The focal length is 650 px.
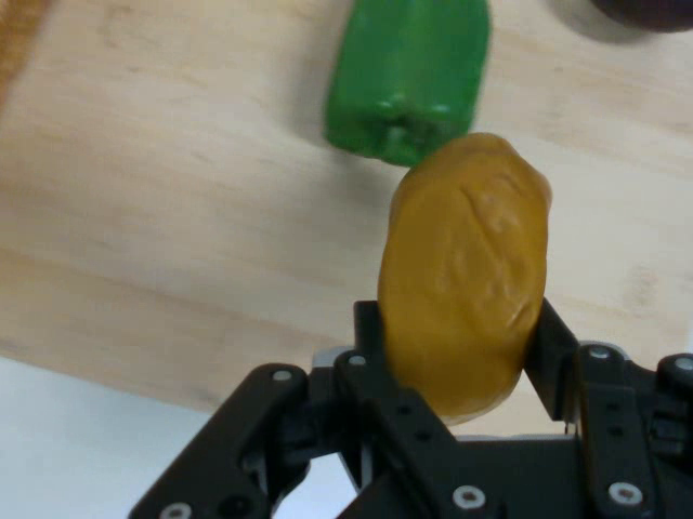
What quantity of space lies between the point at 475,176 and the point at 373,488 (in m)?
0.096

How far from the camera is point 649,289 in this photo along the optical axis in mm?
309

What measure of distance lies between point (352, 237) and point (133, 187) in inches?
3.96

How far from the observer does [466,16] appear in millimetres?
256

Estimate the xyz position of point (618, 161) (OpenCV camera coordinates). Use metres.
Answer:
(0.131, -0.047, 0.319)

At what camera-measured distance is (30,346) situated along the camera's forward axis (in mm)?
280

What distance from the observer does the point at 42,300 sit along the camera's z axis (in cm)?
28.3

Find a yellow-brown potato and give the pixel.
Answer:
(467, 285)

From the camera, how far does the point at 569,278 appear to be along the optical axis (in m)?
0.306

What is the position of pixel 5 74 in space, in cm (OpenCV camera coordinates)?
(-15.3, -8.3, 29.7)

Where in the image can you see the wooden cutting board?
(164,216)

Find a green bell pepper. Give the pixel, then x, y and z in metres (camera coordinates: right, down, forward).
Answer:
(408, 75), at (0.023, -0.070, 0.249)

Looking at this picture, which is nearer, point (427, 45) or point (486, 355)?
point (486, 355)

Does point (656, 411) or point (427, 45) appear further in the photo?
point (427, 45)

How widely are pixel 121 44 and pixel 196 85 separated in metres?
0.039

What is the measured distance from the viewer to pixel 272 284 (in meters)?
0.293

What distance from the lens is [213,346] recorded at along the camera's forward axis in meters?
0.286

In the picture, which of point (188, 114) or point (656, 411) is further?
point (188, 114)

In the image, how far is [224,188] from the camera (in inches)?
11.76

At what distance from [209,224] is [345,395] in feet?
0.573
